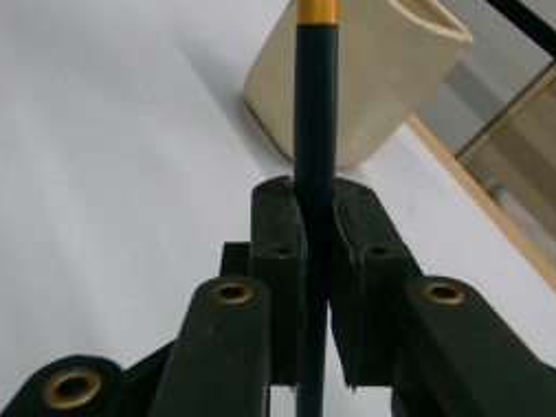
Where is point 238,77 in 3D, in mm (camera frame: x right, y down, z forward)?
(-28, -91, 327)

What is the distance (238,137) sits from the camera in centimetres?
27.8

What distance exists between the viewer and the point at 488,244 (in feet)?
1.18

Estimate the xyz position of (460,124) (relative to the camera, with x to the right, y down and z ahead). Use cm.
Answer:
(54.5, -25.4, 142.7)

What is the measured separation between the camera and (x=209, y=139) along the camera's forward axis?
26.2cm

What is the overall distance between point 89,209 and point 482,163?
143.8cm

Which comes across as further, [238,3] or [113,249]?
[238,3]

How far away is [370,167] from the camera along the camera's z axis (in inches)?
13.44

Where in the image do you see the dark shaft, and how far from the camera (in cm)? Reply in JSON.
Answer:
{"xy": [315, 91], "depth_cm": 7.7}

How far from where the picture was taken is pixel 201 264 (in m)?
0.20

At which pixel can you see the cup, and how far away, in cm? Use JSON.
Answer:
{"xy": [387, 58], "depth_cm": 23.1}

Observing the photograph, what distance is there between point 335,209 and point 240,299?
0.03 meters

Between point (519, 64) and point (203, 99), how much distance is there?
127.4 cm

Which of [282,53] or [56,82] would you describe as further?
[282,53]

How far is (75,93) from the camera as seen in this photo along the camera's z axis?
0.748 feet

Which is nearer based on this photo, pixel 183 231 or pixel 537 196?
pixel 183 231

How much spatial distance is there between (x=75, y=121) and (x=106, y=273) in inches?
3.21

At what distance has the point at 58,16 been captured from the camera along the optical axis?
26.2 centimetres

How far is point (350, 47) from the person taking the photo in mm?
238
